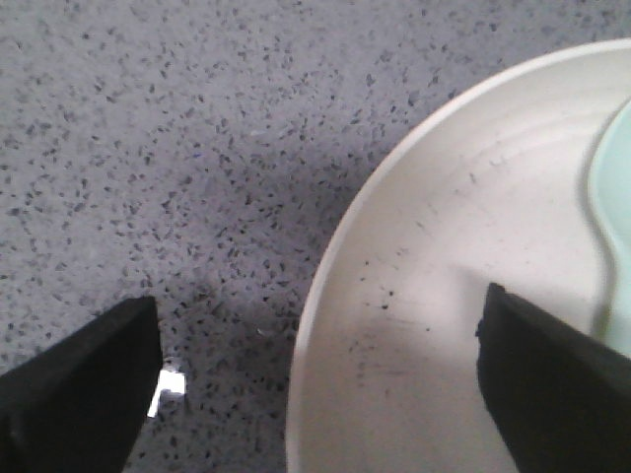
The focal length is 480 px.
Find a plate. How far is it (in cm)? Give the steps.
Position in the image: (476, 202)
Edges: (330, 242), (610, 272)
Size in the image = √((610 − 330)² + (272 − 242)²) = 282 px
Actual size ≈ 8.4 cm
Distance from the camera = focal length × actual size / size in the image = 480 × 8.4 / 282 = 14.3 cm
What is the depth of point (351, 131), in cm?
15.9
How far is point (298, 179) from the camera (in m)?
0.16
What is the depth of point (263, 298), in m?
0.15
